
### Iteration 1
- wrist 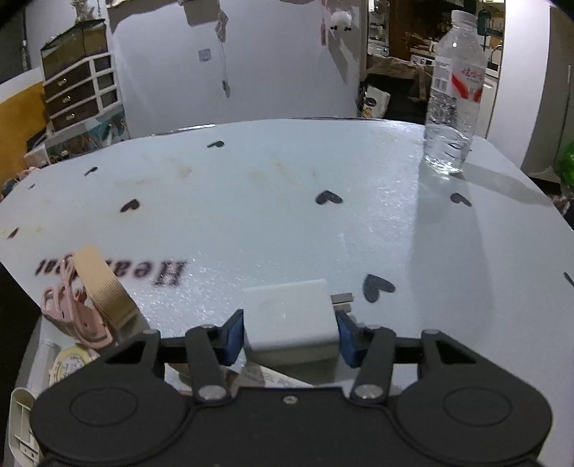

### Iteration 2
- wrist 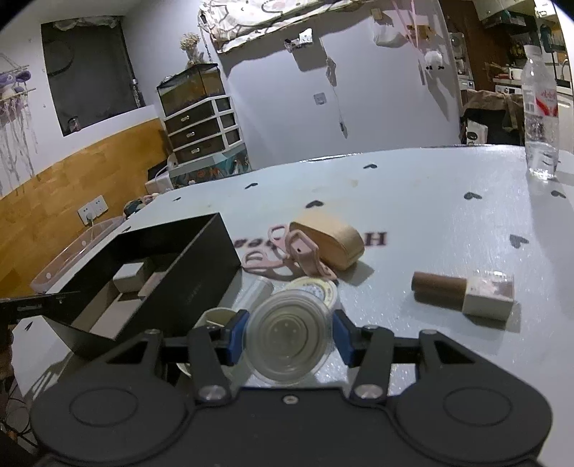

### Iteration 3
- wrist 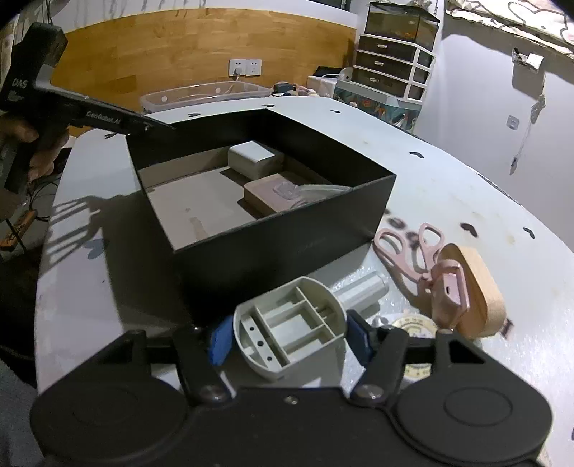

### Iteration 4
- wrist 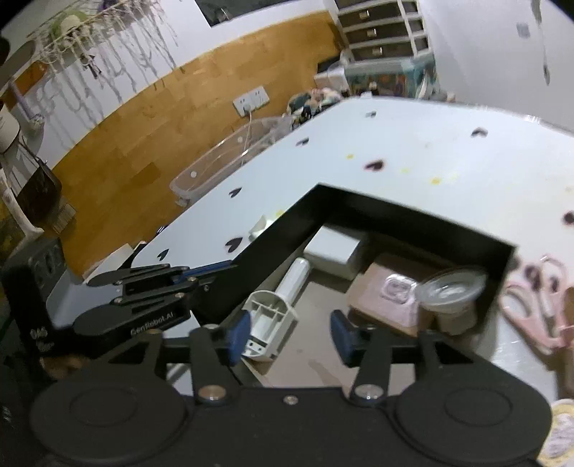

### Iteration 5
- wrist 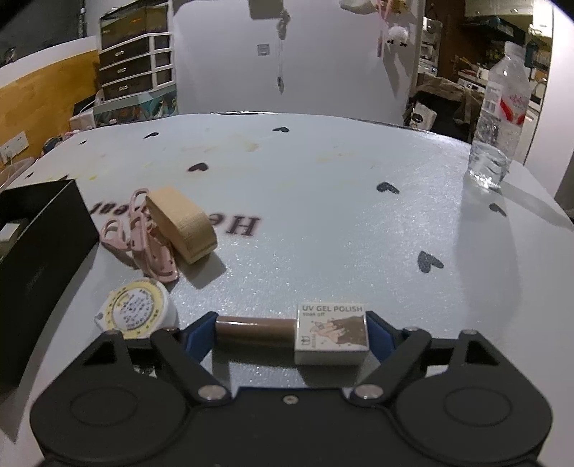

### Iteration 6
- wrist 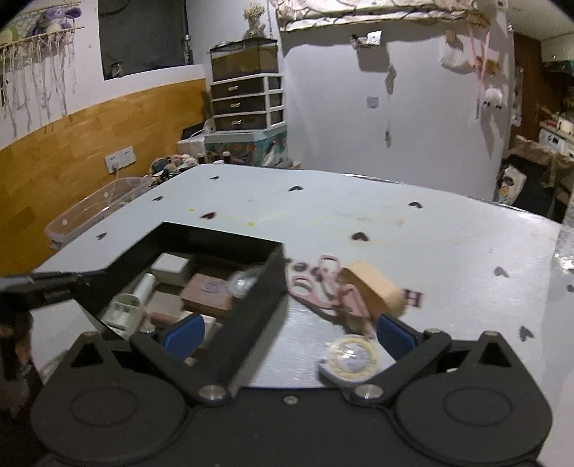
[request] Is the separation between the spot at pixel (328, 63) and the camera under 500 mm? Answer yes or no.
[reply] no
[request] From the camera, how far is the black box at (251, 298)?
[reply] 241 mm
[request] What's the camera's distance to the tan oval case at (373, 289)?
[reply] 260 mm
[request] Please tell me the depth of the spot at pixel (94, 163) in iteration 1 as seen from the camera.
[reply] 402 mm
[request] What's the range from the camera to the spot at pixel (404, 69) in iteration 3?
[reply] 901 mm
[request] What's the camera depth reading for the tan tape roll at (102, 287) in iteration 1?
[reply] 145 mm
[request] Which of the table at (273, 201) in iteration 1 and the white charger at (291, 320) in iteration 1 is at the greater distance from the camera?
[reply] the table
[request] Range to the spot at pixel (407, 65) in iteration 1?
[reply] 821 mm
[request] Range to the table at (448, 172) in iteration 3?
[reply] 412 mm
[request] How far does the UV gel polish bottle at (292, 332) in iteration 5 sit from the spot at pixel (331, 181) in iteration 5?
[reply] 208 mm
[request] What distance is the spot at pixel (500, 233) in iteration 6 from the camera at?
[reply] 384 mm
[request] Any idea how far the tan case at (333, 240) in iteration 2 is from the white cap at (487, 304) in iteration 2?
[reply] 140 mm
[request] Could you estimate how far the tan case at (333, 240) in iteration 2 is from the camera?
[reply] 236 mm
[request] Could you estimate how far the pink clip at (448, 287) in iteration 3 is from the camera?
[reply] 162 mm
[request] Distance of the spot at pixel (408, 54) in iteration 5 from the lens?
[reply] 830 mm
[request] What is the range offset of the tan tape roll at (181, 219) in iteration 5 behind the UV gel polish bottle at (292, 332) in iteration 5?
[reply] 52 mm
